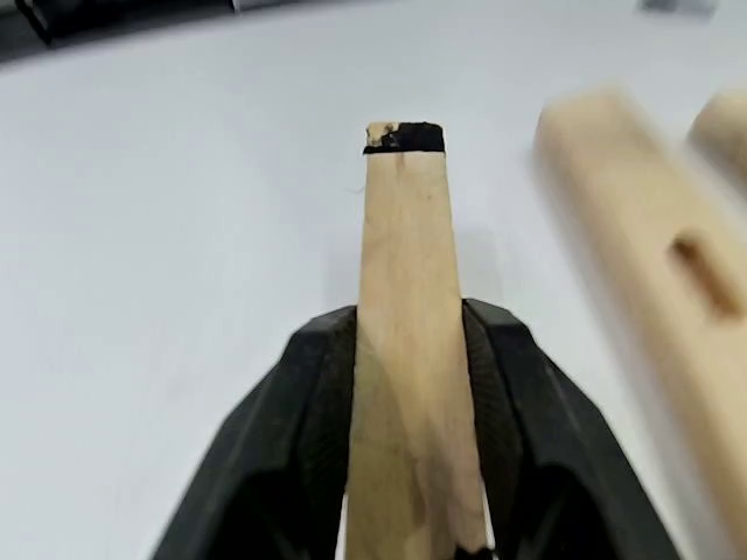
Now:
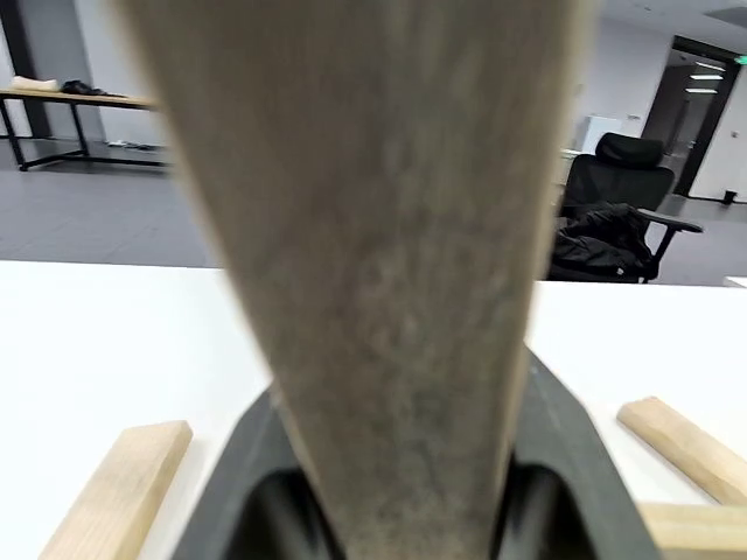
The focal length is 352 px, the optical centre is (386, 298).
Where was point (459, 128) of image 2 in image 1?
out of view
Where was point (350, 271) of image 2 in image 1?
out of view
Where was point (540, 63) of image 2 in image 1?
out of view
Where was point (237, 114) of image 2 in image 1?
out of view
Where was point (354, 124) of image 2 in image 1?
out of view
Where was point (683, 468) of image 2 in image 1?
out of view
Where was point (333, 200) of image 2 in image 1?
out of view
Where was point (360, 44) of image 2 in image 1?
out of view
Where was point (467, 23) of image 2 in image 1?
out of view
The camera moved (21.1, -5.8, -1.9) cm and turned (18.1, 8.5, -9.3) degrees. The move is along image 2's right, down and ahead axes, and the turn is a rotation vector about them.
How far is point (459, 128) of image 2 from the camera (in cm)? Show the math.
Match in image 1: out of view, so can't triangulate
Depth by eye: about 3.8 cm
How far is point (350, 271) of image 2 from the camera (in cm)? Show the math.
Match in image 1: out of view, so can't triangulate
Depth by eye: about 4.3 cm
